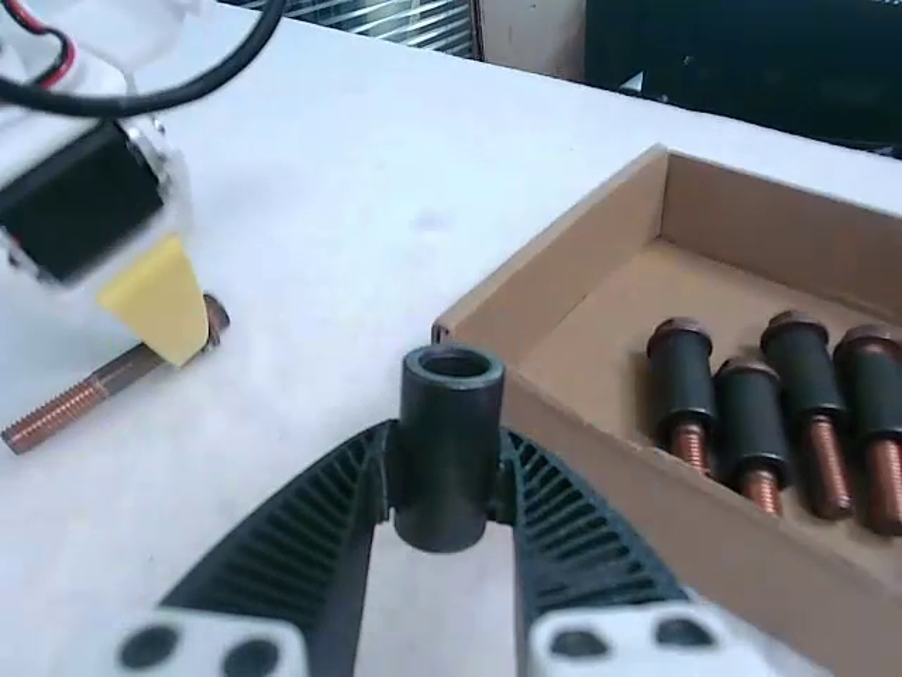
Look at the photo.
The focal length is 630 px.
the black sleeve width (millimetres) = 21
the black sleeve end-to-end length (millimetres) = 41
